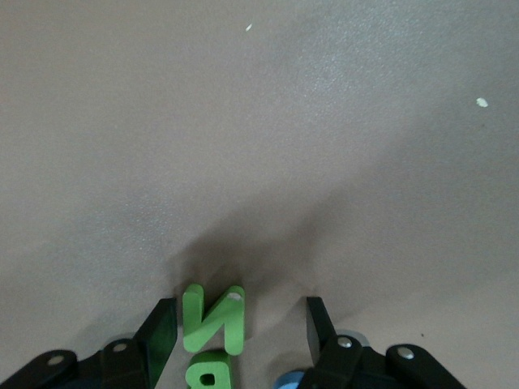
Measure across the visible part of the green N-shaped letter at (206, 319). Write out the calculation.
Physical span ≈ 2.8 cm
Endpoints: (183, 319), (244, 319)
Apparent span = 244 - 183 = 61 px
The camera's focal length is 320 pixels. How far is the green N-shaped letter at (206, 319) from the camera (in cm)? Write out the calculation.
Depth = focal length × physical span / apparent span = 320 × 2.8 / 61 = 14.7 cm
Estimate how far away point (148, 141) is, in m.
0.146
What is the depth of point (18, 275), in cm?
15.8
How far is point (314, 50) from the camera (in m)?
0.138
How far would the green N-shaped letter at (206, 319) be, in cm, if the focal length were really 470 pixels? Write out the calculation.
Depth = focal length × physical span / apparent span = 470 × 2.8 / 61 = 21.6 cm
